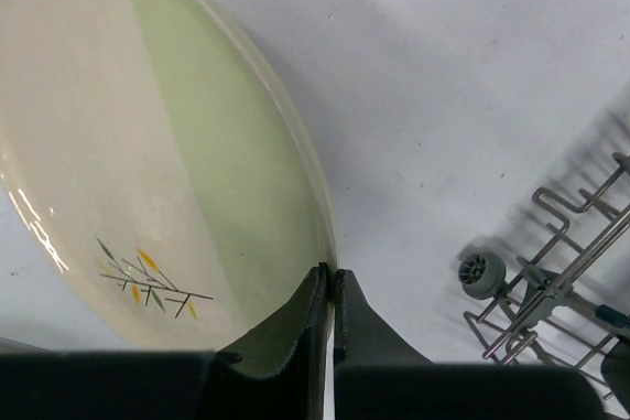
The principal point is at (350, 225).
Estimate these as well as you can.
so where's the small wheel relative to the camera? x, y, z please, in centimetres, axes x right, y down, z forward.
(9.4, 3.3, 30.7)
